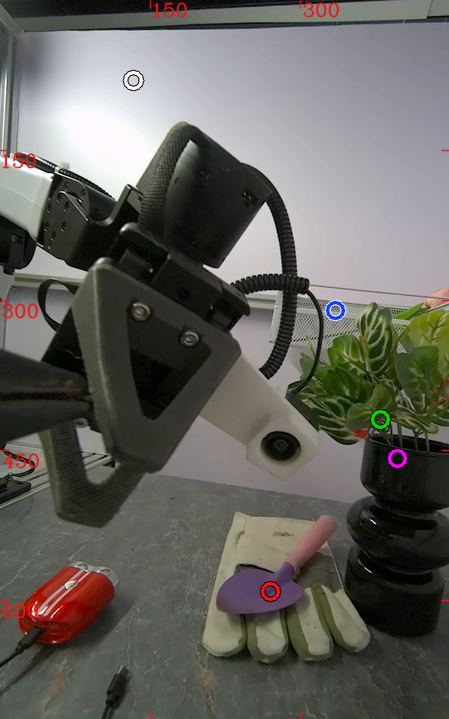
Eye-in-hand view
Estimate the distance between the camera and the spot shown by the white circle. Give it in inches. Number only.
31.2
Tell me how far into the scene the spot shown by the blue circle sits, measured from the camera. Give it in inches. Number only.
25.4
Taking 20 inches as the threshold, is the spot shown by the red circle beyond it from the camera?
no
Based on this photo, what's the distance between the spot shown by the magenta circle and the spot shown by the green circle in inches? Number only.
2.2
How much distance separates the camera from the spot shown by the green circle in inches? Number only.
10.9
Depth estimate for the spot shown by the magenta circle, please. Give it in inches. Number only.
11.8
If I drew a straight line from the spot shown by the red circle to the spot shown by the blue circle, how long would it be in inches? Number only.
19.5
